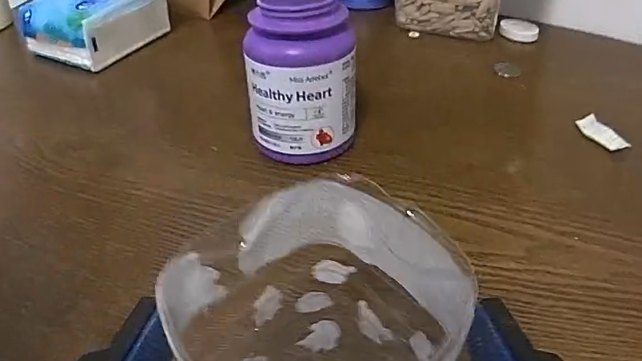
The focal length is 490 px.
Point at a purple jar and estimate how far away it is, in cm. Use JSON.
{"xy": [299, 45], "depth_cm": 24.8}
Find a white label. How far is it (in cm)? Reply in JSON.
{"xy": [304, 110], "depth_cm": 26.7}
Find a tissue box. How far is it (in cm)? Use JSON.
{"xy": [90, 31], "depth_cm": 38.6}
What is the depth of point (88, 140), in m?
0.32
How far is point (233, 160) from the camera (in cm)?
29.7
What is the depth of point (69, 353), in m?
0.19
